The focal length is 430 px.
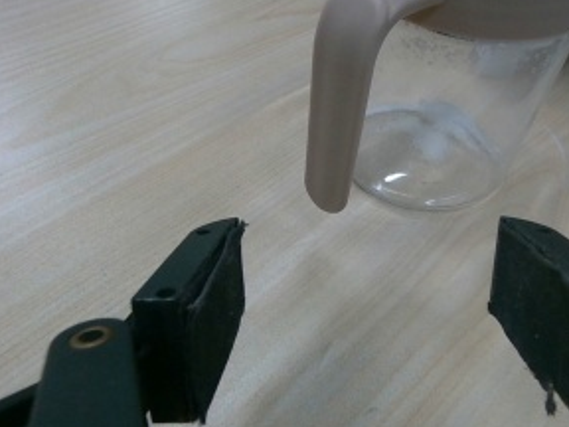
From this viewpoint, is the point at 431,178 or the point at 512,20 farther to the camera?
the point at 431,178

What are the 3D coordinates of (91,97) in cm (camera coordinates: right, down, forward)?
(-9.8, -5.9, 23.3)

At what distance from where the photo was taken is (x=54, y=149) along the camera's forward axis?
0.677ft

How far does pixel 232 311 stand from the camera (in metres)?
0.09

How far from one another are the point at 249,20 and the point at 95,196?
6.70 inches

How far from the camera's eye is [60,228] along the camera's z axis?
0.18 m

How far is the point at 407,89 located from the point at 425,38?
0.80 inches

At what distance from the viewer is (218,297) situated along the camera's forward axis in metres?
0.08

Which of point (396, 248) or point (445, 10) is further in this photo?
point (396, 248)

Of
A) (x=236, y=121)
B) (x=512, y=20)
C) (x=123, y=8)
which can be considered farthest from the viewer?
(x=123, y=8)

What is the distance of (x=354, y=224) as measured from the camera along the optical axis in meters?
0.18

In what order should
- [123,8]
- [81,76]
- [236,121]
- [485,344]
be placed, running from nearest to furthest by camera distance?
[485,344] → [236,121] → [81,76] → [123,8]

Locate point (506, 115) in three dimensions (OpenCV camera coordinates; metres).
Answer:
(0.078, -0.034, 0.142)

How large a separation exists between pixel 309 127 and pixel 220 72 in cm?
13.5

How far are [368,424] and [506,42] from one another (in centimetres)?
11.9

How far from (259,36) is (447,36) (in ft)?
0.60

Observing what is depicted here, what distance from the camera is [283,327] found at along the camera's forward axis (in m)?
0.15

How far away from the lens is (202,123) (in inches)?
8.63

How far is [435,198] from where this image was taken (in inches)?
6.83

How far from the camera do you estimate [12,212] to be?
18.2cm

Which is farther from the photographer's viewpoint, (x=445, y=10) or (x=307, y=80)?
(x=307, y=80)

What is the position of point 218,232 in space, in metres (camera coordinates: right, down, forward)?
(-0.013, 0.004, 0.092)

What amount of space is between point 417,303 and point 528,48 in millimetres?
91
